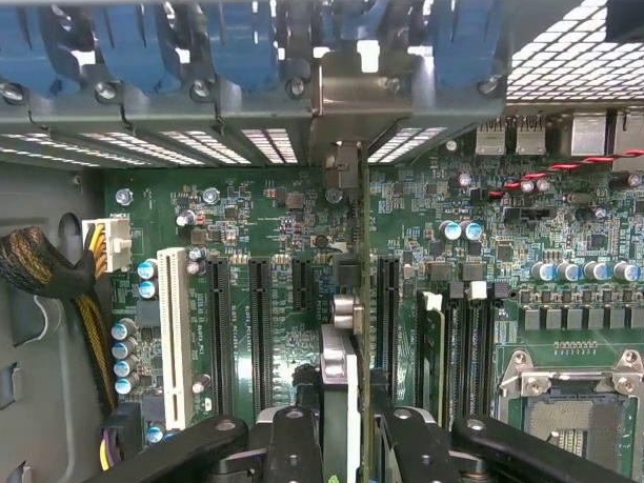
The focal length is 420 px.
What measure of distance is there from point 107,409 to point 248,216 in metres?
0.120

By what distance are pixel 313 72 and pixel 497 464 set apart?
9.5 centimetres

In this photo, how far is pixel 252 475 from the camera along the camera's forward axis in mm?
93

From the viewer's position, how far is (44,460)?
0.163 meters

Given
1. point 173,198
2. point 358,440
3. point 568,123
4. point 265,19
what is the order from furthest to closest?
point 173,198, point 568,123, point 358,440, point 265,19

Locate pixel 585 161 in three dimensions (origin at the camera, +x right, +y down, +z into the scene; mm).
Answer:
(99, -30, 155)

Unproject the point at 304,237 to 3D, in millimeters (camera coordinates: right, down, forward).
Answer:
(-8, -2, 201)

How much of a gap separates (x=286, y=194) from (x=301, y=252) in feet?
0.094

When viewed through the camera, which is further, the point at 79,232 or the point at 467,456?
the point at 79,232

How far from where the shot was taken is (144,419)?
20.3cm

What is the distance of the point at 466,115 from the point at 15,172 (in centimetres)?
15.5

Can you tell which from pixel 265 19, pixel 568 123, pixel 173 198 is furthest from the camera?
pixel 173 198

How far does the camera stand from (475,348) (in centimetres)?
20.4

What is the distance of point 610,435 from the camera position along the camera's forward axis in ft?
0.689

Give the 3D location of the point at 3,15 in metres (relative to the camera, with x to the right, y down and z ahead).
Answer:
(-0.056, -0.039, 0.072)

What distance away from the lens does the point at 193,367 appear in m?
0.204

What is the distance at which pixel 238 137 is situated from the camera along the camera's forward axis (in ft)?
0.375

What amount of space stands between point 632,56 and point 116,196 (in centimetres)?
20.5

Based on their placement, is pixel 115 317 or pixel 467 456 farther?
pixel 115 317

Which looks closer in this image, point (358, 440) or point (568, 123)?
point (358, 440)

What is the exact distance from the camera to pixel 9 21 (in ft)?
0.236

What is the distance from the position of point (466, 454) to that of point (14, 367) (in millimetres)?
155

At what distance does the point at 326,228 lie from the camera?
0.201 metres
